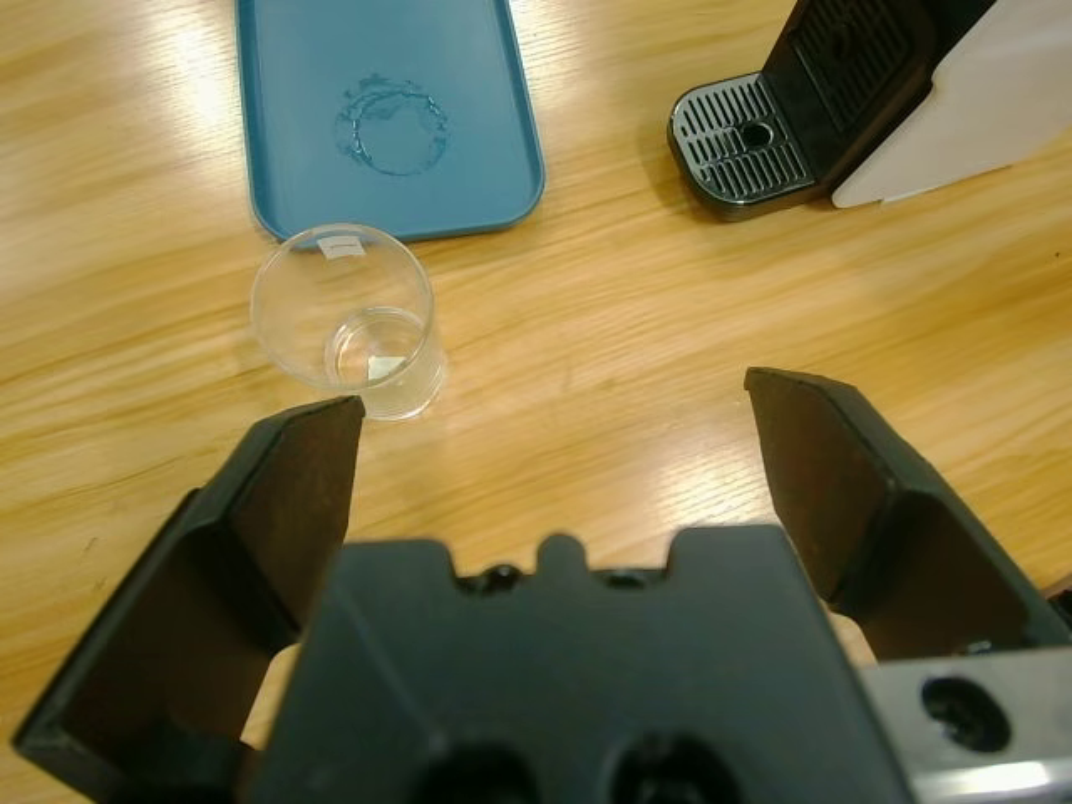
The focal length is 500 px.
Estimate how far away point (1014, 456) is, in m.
0.313
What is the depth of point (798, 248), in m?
0.323
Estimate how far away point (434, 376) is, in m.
0.261
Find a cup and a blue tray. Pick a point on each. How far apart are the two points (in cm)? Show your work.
Cup: at (340, 305), depth ≈ 28.7 cm
Blue tray: at (389, 113), depth ≈ 30.8 cm
Gap across the image ≈ 12.7 cm
Depth gap = 30.8 − 28.7 = 2.1 cm
Distance = √(gap across the image² + depth gap²) = √(12.7² + 2.1²) = 12.9 cm
